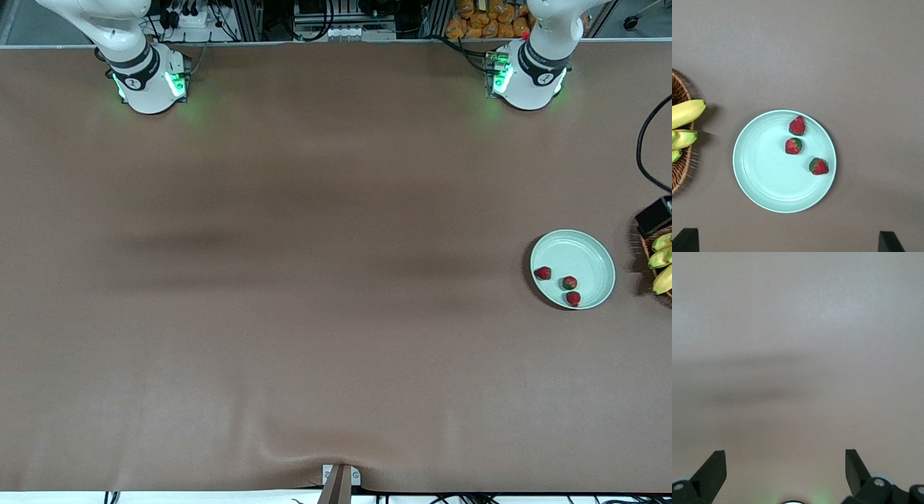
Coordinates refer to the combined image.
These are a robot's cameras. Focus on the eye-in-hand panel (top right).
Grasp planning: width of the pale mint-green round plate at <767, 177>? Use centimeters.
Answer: 20.1 centimeters
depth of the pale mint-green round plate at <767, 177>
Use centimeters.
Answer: 60.8 centimeters
